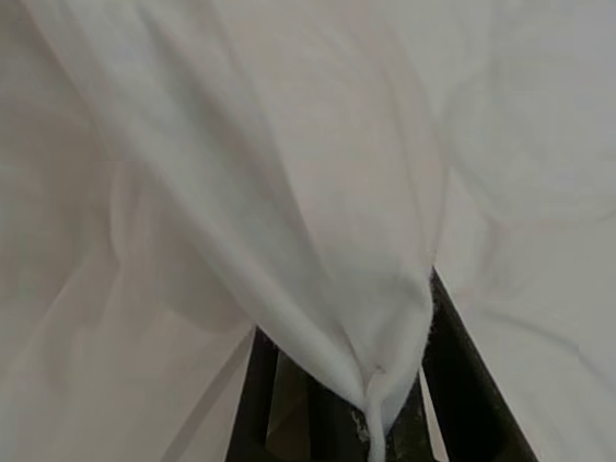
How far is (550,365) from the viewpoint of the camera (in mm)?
355

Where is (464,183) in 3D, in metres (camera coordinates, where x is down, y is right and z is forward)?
(-0.028, 0.091, 0.420)

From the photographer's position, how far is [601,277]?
387mm

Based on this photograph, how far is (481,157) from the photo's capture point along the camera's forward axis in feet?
1.412

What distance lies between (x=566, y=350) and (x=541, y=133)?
0.147 meters

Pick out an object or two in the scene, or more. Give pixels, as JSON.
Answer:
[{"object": "duvet", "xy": [277, 165]}]

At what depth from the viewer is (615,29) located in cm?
49.6

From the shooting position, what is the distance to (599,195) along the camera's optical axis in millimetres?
418

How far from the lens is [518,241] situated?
397 millimetres

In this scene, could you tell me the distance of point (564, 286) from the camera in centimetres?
38.1

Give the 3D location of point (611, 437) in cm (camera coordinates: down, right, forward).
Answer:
(10.2, 14.8, 34.2)

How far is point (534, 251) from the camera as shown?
1.291 feet
